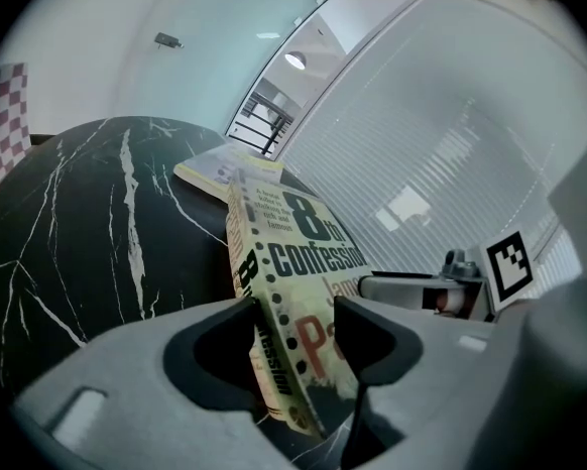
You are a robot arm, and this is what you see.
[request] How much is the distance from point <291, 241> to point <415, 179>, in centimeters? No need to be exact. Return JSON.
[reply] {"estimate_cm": 60}
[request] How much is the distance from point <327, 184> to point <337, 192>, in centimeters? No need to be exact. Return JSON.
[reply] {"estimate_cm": 6}
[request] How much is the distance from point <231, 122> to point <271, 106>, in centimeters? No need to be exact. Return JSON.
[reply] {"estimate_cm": 70}
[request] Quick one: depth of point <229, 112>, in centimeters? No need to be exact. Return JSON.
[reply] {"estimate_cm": 116}
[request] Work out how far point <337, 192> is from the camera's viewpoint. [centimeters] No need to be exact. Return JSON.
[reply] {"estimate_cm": 64}
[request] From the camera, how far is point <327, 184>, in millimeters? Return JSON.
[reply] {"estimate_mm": 666}
